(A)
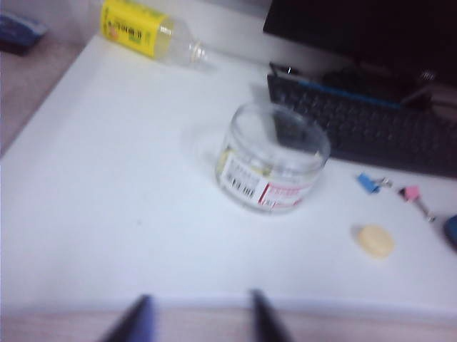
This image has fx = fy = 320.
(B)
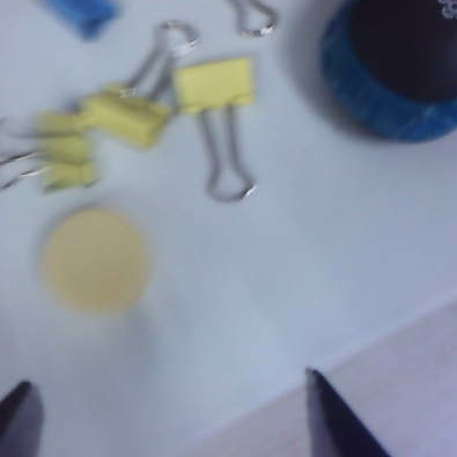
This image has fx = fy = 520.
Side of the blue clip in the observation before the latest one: right.
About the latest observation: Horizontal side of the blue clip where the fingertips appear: right
